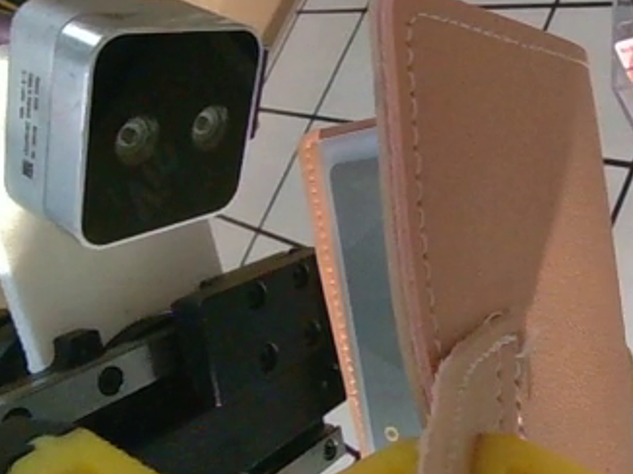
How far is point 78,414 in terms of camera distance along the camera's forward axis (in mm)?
158

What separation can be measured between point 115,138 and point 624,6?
0.294 metres

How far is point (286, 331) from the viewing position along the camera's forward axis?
7.44 inches

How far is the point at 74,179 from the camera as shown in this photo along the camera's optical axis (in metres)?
0.146

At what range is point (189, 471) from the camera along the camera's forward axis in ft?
0.559

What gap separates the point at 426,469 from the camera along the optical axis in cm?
8.0

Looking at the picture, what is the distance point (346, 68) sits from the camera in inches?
24.05

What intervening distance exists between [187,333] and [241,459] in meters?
0.032

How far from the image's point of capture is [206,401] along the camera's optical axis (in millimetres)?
175

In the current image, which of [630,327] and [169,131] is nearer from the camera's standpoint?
[169,131]

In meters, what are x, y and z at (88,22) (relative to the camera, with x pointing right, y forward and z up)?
(-0.039, 0.139, 0.037)

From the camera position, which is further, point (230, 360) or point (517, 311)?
point (230, 360)

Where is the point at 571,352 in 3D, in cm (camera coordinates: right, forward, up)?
(4.3, 12.6, -2.0)

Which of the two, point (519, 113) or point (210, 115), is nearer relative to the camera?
point (519, 113)

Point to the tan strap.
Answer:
[474, 405]

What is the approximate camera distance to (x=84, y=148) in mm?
144

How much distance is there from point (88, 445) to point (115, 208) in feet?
0.161

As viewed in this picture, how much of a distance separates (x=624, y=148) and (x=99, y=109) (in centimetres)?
31.7
